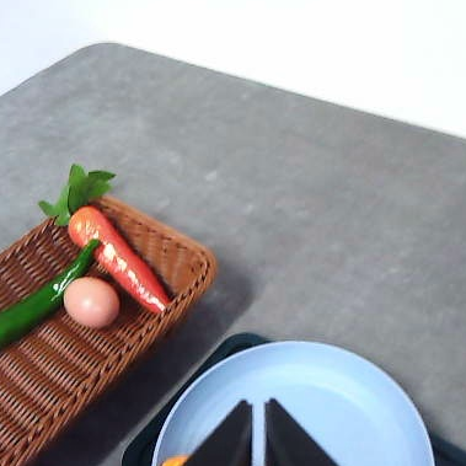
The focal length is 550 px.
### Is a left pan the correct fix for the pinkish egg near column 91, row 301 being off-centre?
yes

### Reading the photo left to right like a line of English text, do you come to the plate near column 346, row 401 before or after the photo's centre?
after

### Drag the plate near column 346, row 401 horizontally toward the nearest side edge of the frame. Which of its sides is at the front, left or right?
right

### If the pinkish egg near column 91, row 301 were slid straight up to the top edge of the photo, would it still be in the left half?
yes

